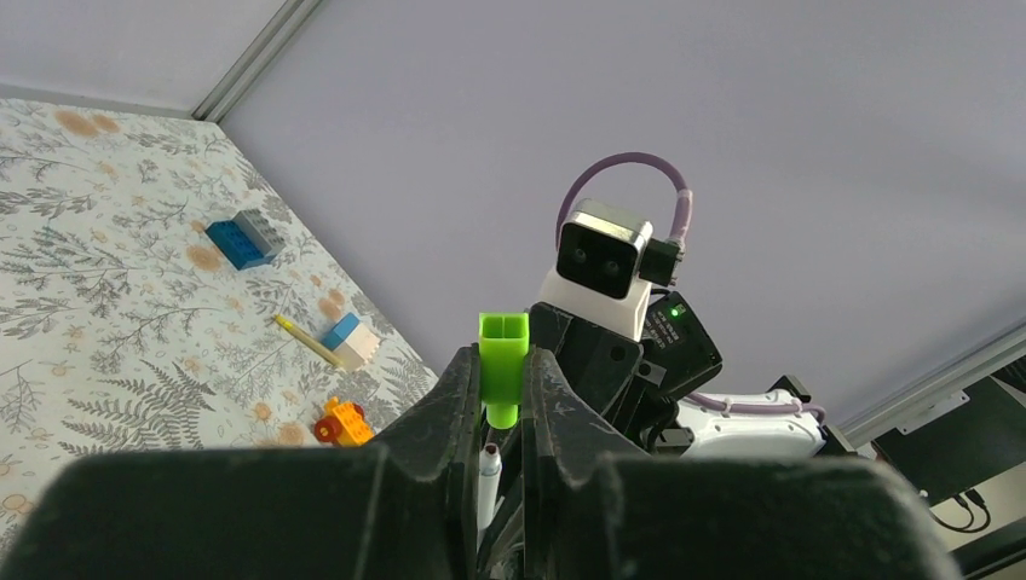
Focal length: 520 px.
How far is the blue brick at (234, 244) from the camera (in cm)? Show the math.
Real size ≈ 7.4 cm
Opposite edges: (210, 224), (258, 265)
Size in the image = √((258 − 210)² + (265 − 224)²) = 63 px
Distance from the camera = focal length × real size ÷ size in the image = 520 × 7.4 ÷ 63 = 61.1 cm
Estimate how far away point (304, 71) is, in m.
0.811
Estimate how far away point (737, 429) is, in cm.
43.6
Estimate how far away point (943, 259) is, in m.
0.727
